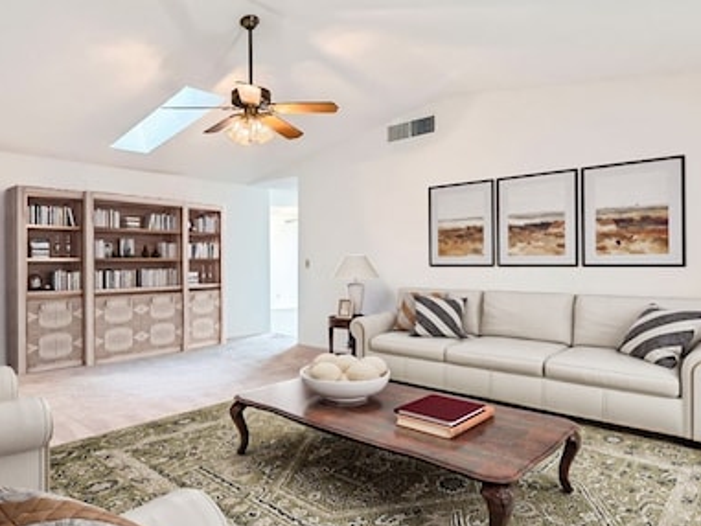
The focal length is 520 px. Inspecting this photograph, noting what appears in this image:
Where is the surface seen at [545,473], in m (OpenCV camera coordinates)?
(0.96, 1.07, 2.87)

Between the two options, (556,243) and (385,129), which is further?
(385,129)

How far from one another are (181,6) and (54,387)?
3213 millimetres

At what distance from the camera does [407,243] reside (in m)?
5.52

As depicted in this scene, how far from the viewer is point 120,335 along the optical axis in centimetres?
523

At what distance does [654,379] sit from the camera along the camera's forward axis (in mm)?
3491

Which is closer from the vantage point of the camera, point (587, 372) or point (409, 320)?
point (587, 372)

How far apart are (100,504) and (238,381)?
7.57 feet

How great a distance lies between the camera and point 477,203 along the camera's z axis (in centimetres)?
509

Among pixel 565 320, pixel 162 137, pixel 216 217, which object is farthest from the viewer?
pixel 216 217

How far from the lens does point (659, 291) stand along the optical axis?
171 inches

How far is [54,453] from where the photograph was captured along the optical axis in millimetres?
2683

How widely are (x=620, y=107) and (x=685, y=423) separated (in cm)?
238

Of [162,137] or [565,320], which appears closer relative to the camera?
[565,320]

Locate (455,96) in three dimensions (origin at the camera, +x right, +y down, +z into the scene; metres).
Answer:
(0.95, -1.59, 5.17)

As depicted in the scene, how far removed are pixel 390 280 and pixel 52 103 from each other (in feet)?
12.0

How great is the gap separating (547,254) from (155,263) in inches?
167

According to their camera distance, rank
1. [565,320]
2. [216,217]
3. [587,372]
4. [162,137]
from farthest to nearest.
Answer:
1. [216,217]
2. [162,137]
3. [565,320]
4. [587,372]

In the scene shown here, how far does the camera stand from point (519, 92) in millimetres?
4865

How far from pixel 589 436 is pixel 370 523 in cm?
183

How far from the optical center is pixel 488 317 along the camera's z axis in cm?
472

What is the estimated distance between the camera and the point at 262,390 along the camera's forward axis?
2929 mm

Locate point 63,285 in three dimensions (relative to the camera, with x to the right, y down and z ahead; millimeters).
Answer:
(-2947, 237, 4885)
